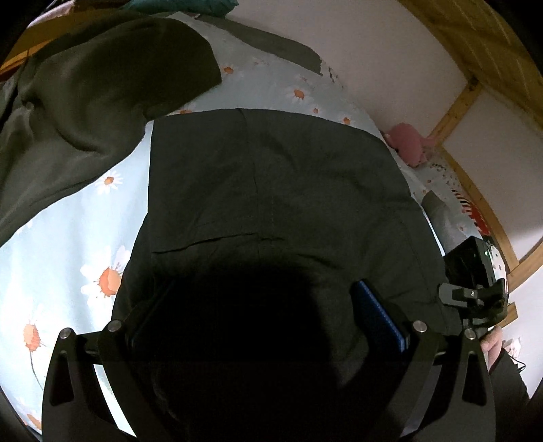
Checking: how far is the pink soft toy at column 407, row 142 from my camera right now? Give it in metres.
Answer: Close to 0.819 meters.
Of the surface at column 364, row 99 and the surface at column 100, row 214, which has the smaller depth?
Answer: That's the surface at column 100, row 214.
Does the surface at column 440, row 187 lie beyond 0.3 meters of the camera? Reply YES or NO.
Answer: YES.
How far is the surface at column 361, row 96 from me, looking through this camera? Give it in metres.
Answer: The surface at column 361, row 96 sits about 1.035 meters away.
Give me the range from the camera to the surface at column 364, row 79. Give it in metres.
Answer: The depth is 0.934 meters.
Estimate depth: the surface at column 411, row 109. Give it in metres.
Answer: Roughly 1.031 meters.
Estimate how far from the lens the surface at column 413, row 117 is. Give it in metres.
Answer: Around 1.077 meters.
